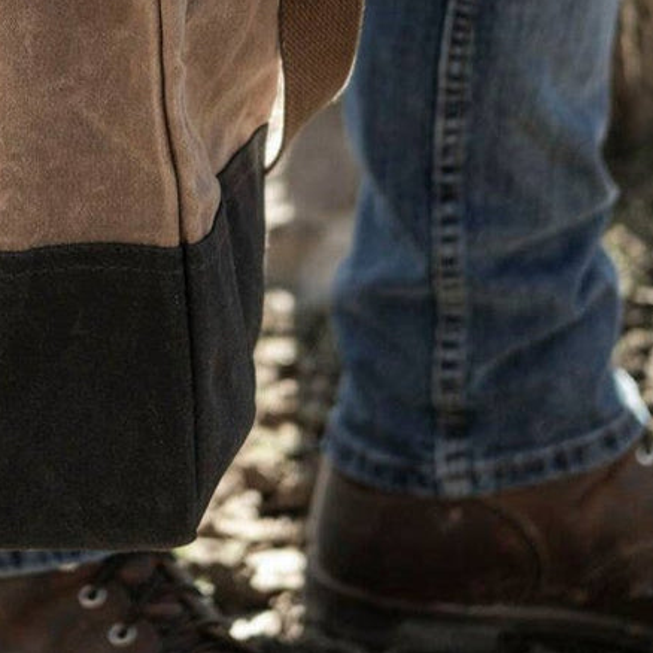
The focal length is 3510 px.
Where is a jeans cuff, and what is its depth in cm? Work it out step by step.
Position in the image: (491, 462)
Endpoints: (336, 470), (647, 427)
Size in the image = sqrt((647 - 336)^2 + (470 - 427)^2) = 314 px
True size: about 14.4 cm
Depth = focal length * true size / size in the image = 3510 * 14.4 / 314 = 161.0 cm
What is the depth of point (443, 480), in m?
1.610
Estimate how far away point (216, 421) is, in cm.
133.8
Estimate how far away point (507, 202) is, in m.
1.580
